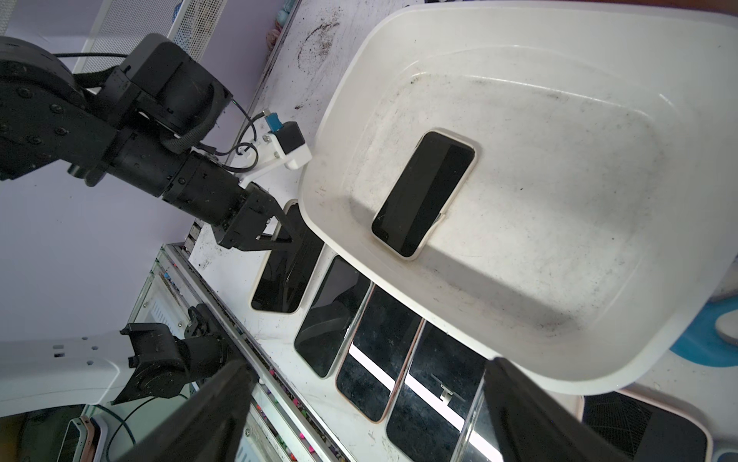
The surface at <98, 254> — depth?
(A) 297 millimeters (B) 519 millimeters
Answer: (B)
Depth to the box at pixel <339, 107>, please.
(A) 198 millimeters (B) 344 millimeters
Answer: (B)
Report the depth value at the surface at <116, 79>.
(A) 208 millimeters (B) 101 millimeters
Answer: (A)
